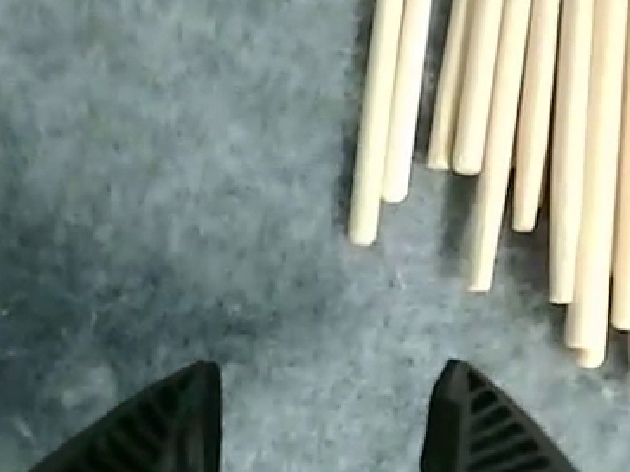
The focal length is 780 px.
Depth to the spot at pixel column 604, row 389, please. A rough figure will do. -> 158 millimetres.
the depth at the spot at pixel column 289, row 7? A rough figure will do. -> Roughly 159 millimetres.
Give me the range from the camera to the spot at pixel column 42, row 322. A rough figure will do. -> Its depth is about 142 millimetres.
In the actual world, the spot at pixel column 597, row 47 is how far from the spot at pixel column 251, row 178? A rough figure will do. -> About 72 millimetres, straight-line.
So how far is the spot at pixel column 289, row 7 from the spot at pixel column 428, row 389? A rough figure will do. -> Just about 81 millimetres.
